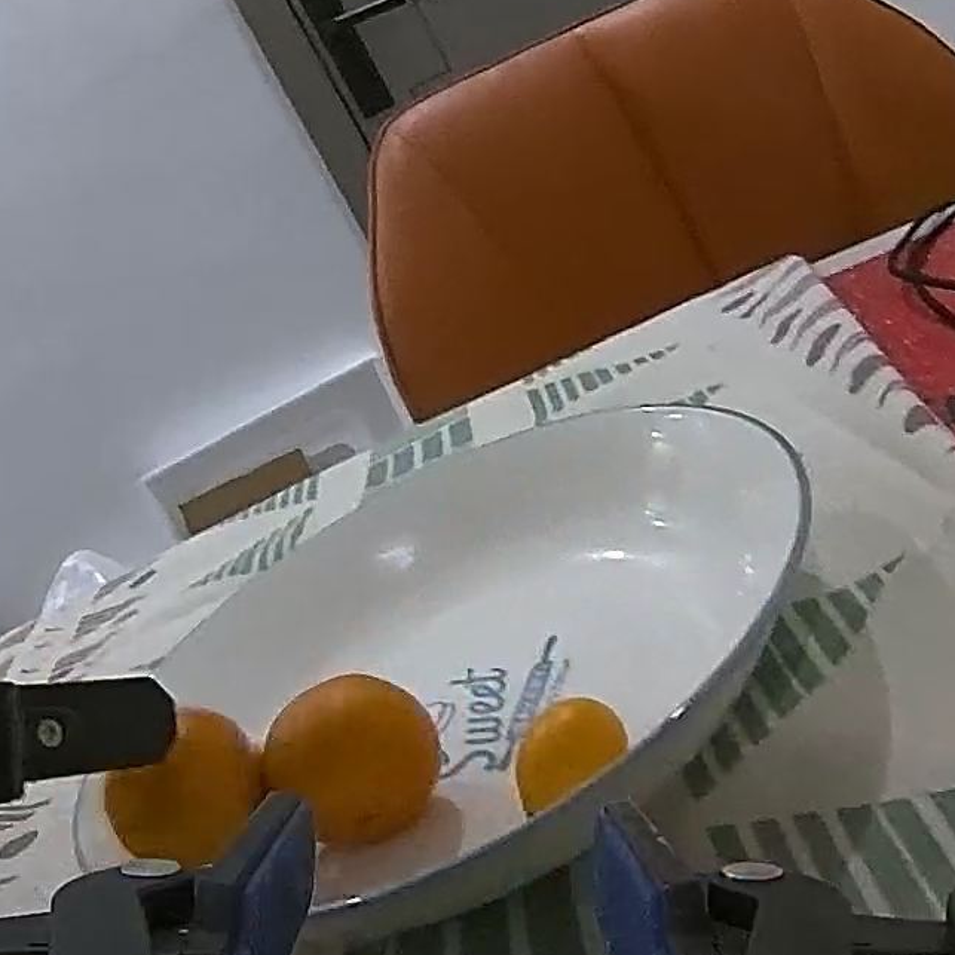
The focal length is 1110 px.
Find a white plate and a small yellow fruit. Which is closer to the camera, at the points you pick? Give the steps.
White plate: pixel (608, 557), depth ≈ 32.1 cm
Small yellow fruit: pixel (575, 738), depth ≈ 22.7 cm
Compare the depths: 22.7 < 32.1
Closer: small yellow fruit
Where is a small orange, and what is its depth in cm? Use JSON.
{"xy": [352, 744], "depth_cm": 24.7}
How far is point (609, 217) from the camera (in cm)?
76.8
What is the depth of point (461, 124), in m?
0.770
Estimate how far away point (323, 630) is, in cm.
35.4
